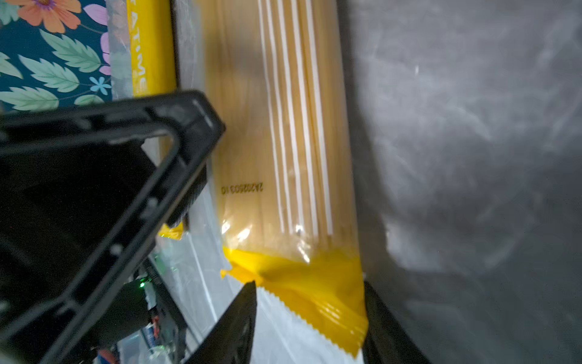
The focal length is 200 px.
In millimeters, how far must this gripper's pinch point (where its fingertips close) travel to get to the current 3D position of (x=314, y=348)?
54

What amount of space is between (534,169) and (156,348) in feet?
1.337

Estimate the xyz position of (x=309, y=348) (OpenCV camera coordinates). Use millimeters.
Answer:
(3, 99, 124)

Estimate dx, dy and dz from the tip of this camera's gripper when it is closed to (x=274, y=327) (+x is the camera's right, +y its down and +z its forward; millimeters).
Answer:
(-20, 50, 49)

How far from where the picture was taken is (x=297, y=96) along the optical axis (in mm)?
82

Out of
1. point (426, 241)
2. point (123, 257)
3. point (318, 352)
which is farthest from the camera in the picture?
point (318, 352)

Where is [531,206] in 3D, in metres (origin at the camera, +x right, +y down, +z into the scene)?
(0.069, 0.009, 0.062)

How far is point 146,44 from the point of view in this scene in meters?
0.187

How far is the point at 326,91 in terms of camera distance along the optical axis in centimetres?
8.0

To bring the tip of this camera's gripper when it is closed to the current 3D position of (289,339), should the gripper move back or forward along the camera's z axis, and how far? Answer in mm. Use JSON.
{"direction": "forward", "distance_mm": 40}

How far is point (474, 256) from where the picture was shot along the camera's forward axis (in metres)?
0.072

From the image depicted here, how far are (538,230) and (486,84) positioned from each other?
4.5 cm

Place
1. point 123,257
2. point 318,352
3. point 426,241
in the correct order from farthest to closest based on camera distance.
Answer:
point 318,352 > point 426,241 > point 123,257

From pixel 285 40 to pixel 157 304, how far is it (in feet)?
1.132

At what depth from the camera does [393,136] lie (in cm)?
8.5

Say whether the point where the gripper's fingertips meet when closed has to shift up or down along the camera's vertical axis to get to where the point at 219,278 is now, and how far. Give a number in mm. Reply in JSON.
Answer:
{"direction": "down", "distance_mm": 39}

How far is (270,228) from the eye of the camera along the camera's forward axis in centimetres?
9.2

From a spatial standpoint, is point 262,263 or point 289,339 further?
point 289,339

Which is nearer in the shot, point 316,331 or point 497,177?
point 497,177

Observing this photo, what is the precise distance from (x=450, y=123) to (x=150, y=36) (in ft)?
0.805

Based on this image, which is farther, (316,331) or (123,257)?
(316,331)

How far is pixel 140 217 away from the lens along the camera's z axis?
6.1cm

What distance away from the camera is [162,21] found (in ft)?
0.613

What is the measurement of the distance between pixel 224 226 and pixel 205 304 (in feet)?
0.512

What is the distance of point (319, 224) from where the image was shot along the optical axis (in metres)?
0.082

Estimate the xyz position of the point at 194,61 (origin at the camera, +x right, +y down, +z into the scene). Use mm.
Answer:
(-98, -95, 180)

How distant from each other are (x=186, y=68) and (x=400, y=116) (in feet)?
0.650
